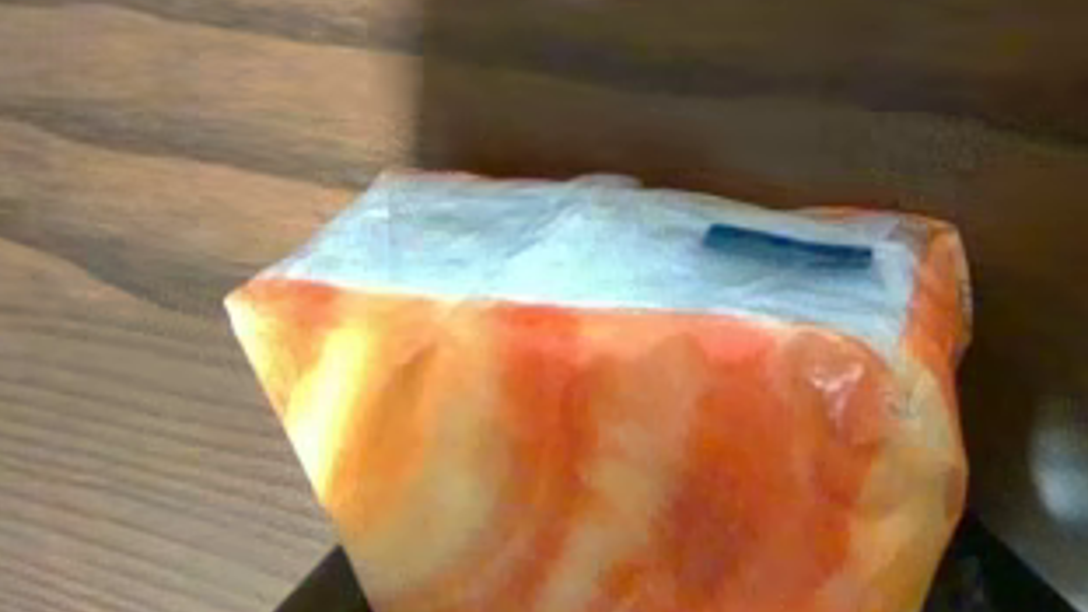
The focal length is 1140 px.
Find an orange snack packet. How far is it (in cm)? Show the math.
Location: (603, 375)
Edges: (316, 493), (960, 493)
Apparent span = 960 - 316 = 644 px
Actual span ~ 4.0 cm
Distance from the camera = focal length * actual span / apparent span = 1140 * 4.0 / 644 = 7.1 cm
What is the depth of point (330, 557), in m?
0.081
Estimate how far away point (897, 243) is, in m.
0.077
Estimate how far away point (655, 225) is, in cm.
8.1
